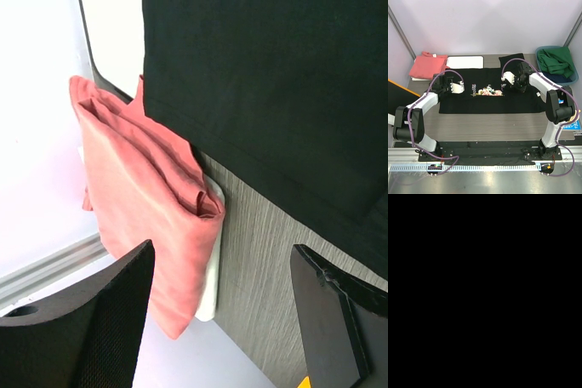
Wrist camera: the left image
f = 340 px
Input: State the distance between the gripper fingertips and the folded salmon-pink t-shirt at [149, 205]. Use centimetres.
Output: 17.7 centimetres
